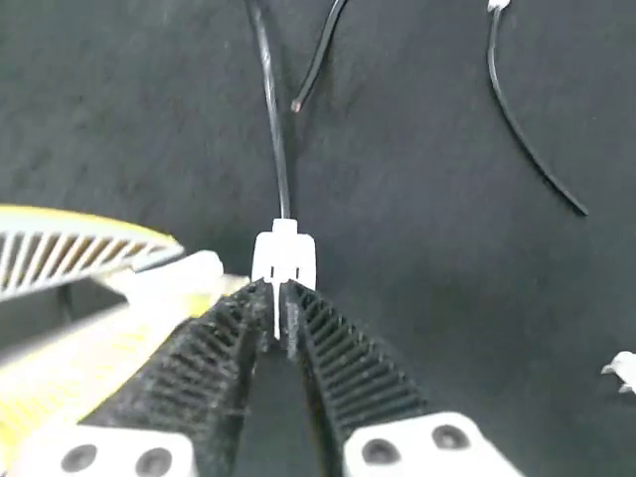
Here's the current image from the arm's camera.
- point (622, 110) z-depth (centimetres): 24.5
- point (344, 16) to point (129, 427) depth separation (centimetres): 15.4
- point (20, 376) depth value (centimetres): 11.7
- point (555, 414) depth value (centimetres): 24.5
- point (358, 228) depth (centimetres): 23.3
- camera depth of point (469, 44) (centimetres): 23.7
